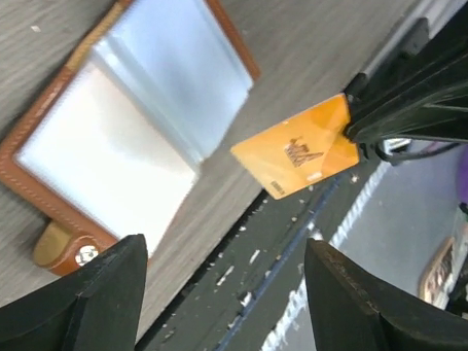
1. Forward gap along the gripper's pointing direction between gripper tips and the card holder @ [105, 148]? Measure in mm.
~71 mm
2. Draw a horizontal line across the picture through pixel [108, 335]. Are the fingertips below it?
no
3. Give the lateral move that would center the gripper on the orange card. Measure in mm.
33 mm right
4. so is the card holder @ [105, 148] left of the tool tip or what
yes
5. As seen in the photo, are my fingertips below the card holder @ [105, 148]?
yes
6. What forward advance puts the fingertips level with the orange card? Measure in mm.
~69 mm
